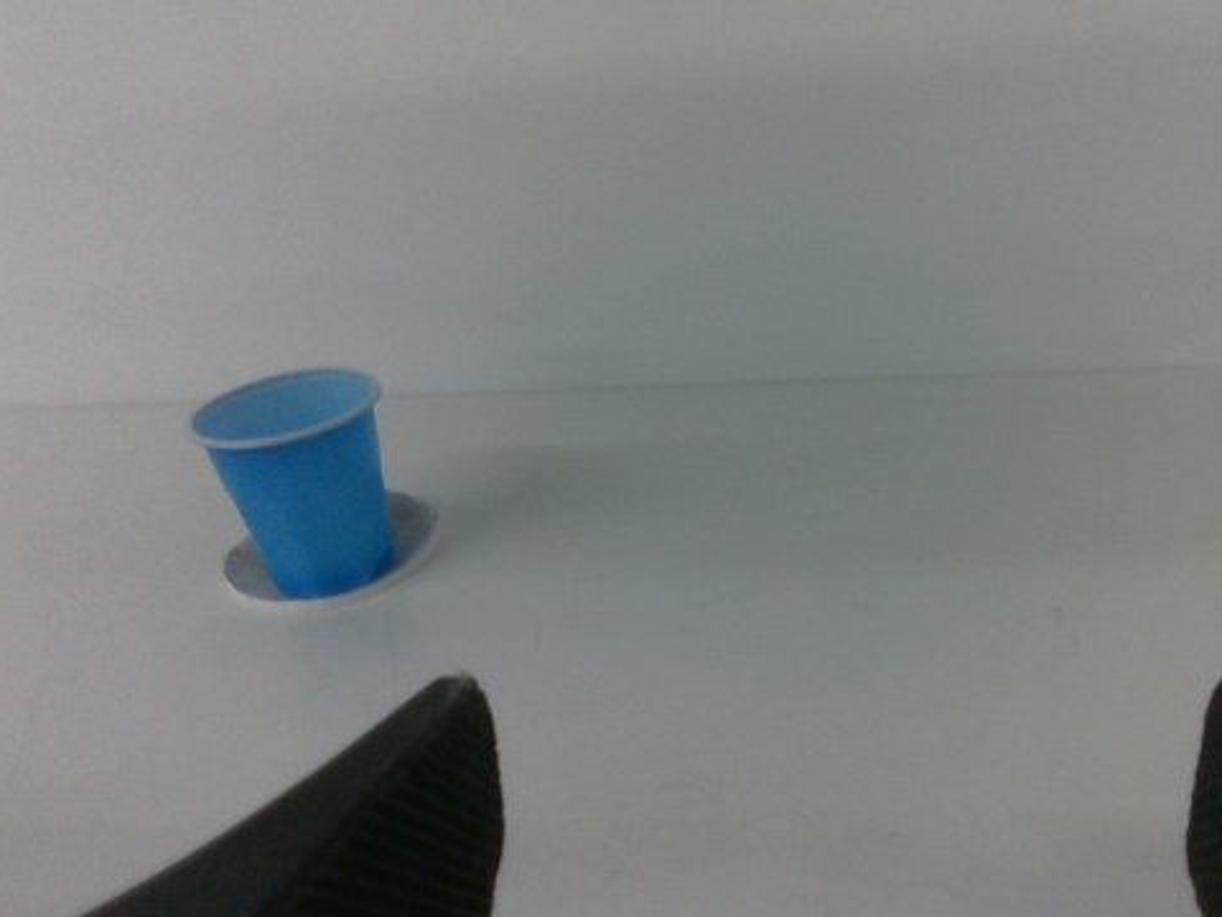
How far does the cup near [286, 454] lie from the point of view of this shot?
about 43.9 centimeters
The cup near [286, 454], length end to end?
about 9.6 centimeters
